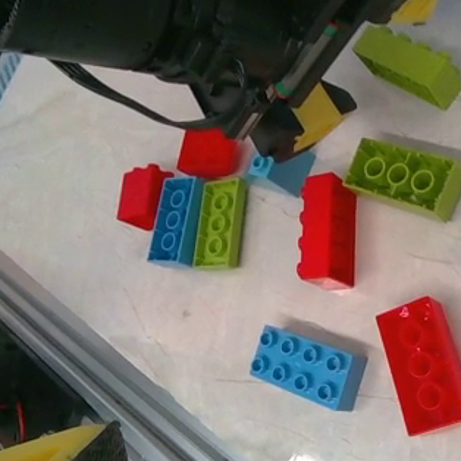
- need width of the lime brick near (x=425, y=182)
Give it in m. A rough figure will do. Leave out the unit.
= 0.03
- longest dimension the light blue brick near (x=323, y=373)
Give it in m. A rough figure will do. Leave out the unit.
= 0.07
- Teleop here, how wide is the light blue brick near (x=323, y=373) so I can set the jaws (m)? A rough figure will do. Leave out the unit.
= 0.03
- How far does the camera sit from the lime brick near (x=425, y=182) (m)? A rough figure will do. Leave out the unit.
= 0.33
